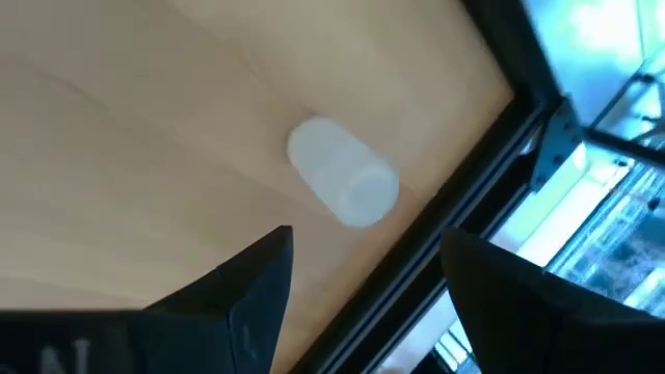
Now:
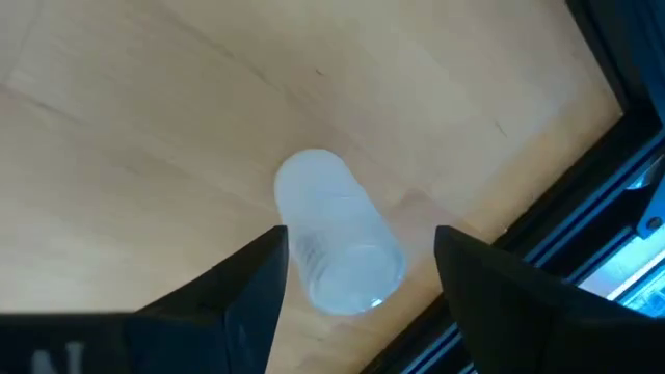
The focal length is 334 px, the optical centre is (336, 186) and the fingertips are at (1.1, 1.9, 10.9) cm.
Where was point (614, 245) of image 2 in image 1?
[516, 200]
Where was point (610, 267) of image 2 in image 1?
[515, 219]
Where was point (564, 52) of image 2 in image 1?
[469, 50]
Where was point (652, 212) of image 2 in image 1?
[538, 170]
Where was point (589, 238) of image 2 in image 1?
[498, 195]
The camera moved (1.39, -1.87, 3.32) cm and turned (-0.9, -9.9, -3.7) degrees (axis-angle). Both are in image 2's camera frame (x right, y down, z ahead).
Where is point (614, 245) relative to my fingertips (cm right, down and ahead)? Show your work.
In image 1: (516, 200)
Lens distortion: small
With the camera's turn undone = (516, 200) rotated by (0.9, 9.9, 3.7) degrees = (597, 211)
Shift in y = 211 - 245 = -34 px
Pixels from centre = 211 - 186 = 25 px
Depth = (focal length * move down - pixels from centre * move ahead) / shift = (334 * (-1.87) - 25 * 3.32) / (-34) = (-624.58 - 83) / (-34) = -707.58 / (-34) = 20.8 cm
Right of the camera ≈ 17.7 cm
Down from the camera ≈ 3.8 cm
From the fingertips = (right, down, depth) - fingertips = (17.7, 3.8, 20.8) - (1.1, 1.9, 10.9) = (16.6, 1.9, 9.9) cm
Would closing now pinch that exact spot? no
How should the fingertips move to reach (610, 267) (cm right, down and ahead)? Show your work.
In image 1: (515, 219)
Lens distortion: small
With the camera's turn undone = (515, 219) rotated by (0.9, 9.9, 3.7) degrees = (595, 232)
Shift in y = 232 - 267 = -35 px
Pixels from centre = 232 - 186 = 46 px
Depth = (focal length * move down - pixels from centre * move ahead) / shift = (334 * (-1.87) - 46 * 3.32) / (-35) = (-624.58 - 152.72) / (-35) = -777.3 / (-35) = 22.2 cm
Right of the camera ≈ 18.6 cm
Down from the camera ≈ 5.5 cm
From the fingertips = (right, down, depth) - fingertips = (18.6, 5.5, 22.2) - (1.1, 1.9, 10.9) = (17.5, 3.6, 11.3) cm
Would closing now pinch that exact spot? no
